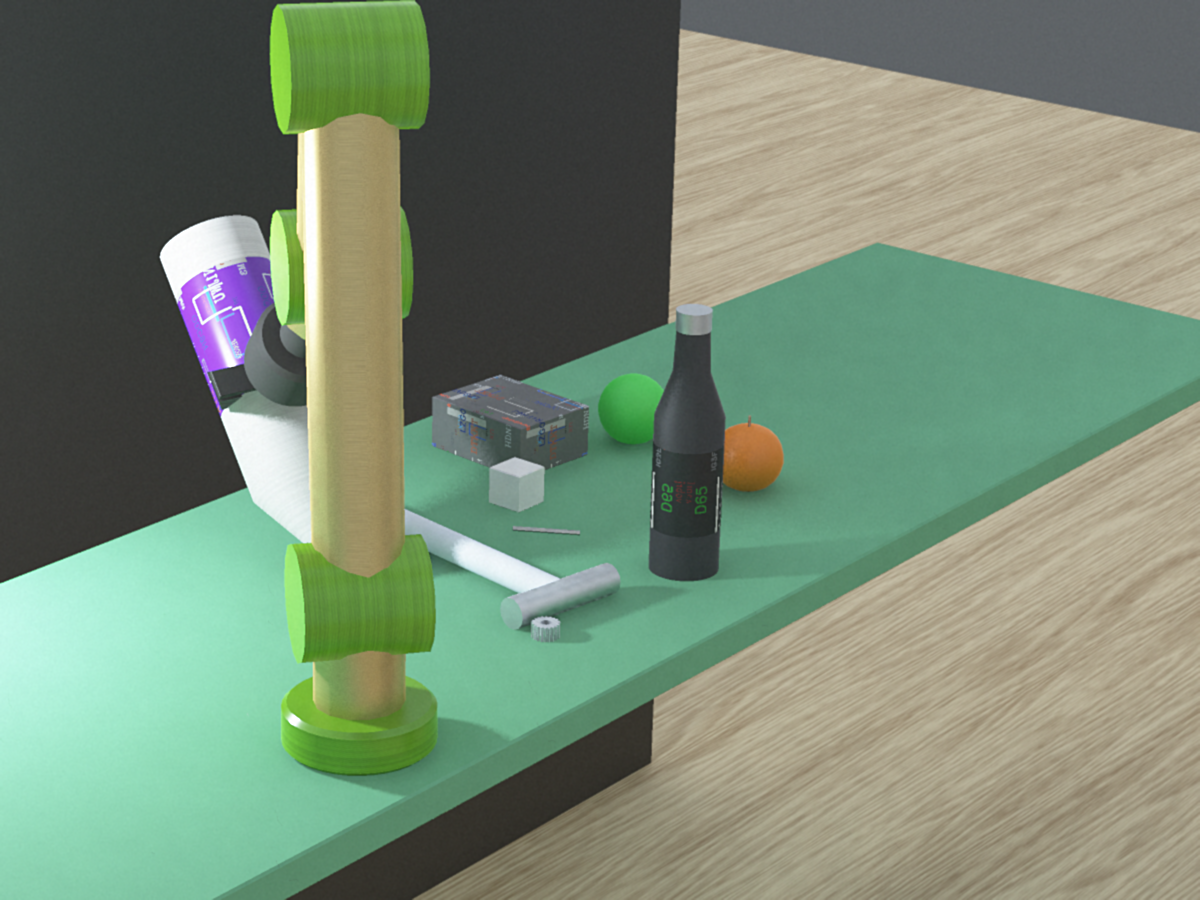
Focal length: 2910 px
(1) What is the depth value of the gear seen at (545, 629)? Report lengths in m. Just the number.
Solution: 2.3
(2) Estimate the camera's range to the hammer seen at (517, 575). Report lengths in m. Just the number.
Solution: 2.4
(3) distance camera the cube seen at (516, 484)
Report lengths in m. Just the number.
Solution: 2.6
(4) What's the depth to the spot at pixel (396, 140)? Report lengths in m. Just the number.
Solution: 2.0
